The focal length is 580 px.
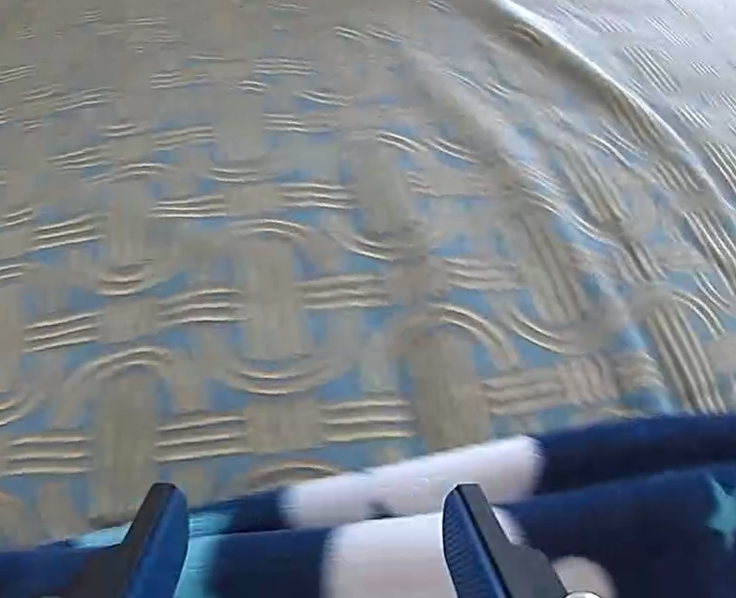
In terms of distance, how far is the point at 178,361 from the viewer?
23.2 cm

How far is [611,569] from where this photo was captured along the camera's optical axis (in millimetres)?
161

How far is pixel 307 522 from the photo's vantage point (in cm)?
17.6

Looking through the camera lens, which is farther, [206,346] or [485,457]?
[206,346]

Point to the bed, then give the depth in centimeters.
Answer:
(245,213), 28.1 centimeters

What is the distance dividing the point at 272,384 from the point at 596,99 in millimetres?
299

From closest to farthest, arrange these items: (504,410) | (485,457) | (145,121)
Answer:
(485,457)
(504,410)
(145,121)

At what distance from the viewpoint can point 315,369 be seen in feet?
0.769

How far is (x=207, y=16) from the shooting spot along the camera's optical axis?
39.5 cm

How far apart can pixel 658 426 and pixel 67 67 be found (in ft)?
1.394

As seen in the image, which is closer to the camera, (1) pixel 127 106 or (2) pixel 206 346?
(2) pixel 206 346

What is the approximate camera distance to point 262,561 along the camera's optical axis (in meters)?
0.160

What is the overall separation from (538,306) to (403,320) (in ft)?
0.213

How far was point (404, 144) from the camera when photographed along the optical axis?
31.8cm

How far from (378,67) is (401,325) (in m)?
0.201

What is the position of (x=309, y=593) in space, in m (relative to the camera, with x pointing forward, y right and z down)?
(0.156, -0.016, 0.087)

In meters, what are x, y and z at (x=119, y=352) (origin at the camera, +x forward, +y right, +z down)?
(0.232, -0.106, 0.022)

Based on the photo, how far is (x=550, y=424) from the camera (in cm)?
22.6
